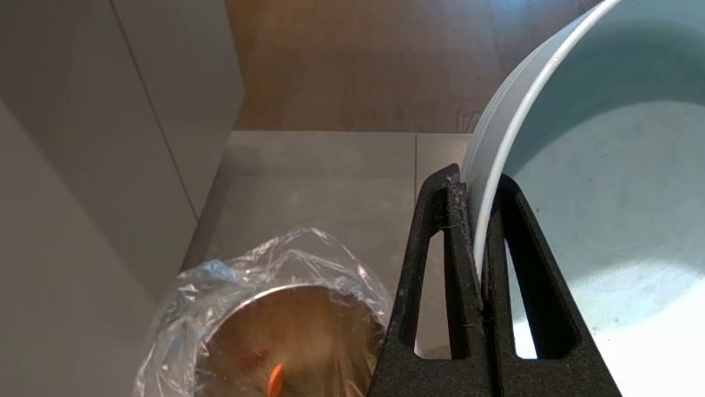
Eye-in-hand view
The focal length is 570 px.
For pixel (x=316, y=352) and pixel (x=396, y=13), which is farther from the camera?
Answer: pixel (x=396, y=13)
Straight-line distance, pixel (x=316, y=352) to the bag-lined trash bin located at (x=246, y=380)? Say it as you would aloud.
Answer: eight centimetres
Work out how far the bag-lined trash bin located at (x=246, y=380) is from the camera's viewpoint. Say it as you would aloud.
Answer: sixty-two centimetres
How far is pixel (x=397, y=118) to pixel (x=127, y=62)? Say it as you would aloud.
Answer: sixty-four centimetres
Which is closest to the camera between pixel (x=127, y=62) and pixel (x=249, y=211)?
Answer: pixel (x=127, y=62)
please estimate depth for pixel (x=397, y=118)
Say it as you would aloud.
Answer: one hundred twenty-three centimetres
